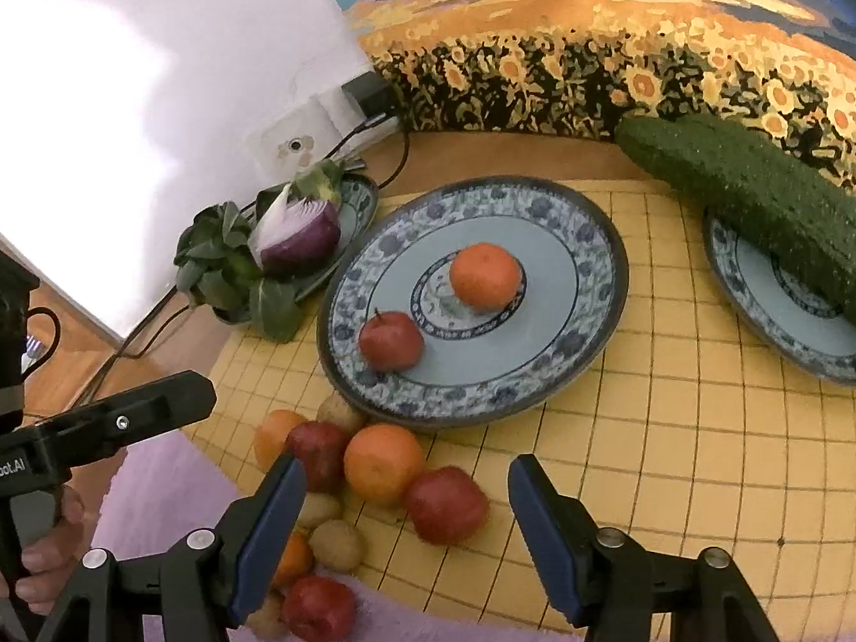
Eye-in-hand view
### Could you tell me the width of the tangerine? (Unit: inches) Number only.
1.5

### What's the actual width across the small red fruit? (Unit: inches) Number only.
1.2

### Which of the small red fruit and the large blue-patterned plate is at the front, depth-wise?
small red fruit

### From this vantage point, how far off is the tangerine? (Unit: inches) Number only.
7.1

